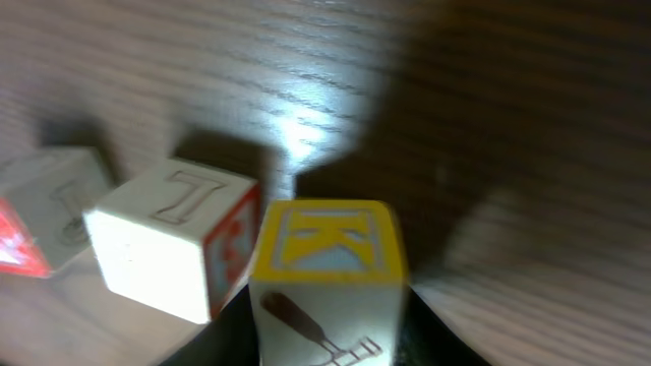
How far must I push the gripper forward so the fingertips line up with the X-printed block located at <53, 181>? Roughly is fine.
The X-printed block located at <53, 181> is 2cm ahead.
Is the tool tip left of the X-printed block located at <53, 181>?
no
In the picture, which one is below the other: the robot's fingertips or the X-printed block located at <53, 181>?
The robot's fingertips appear below the X-printed block located at <53, 181> in the picture.
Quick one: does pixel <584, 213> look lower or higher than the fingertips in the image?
Pixel <584, 213> is higher in the image.
